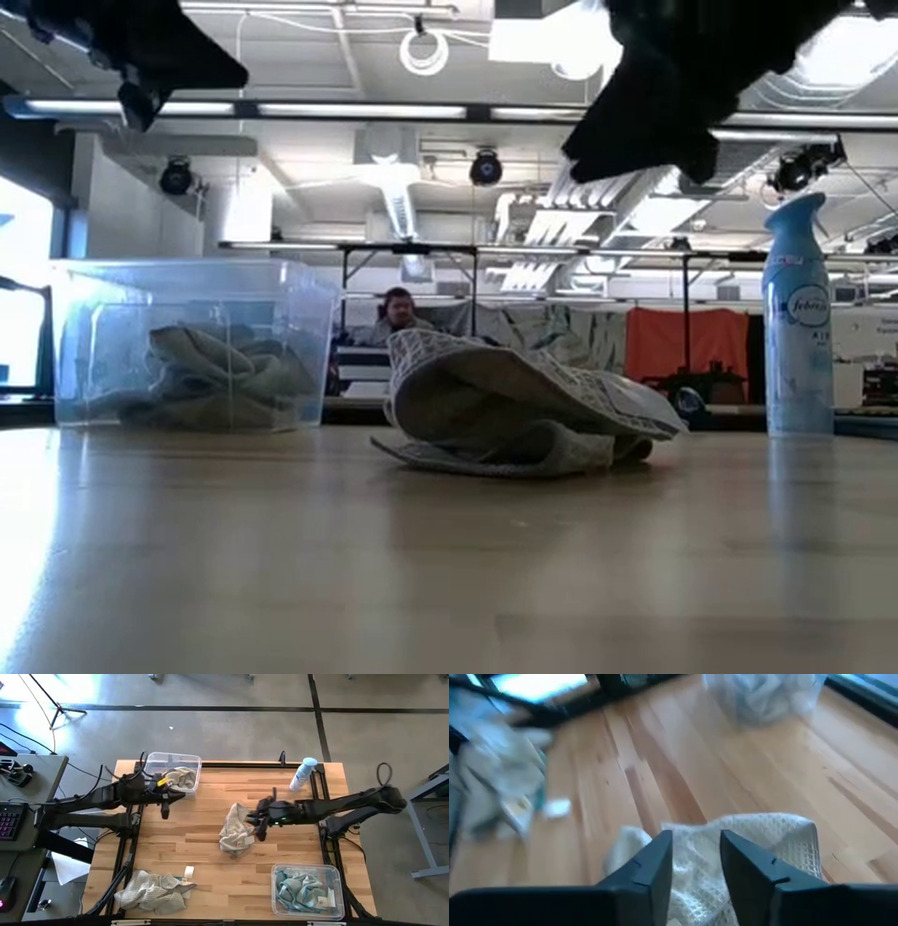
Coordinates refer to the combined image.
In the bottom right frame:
What's the sideways correction so the jaws line up with the cloth located at column 784, row 837?
Answer: 10.7 cm right.
Determine if the end effector, advanced 5 cm along its pointing direction, would still be short of the cloth located at column 784, row 837. True or false?
Answer: true
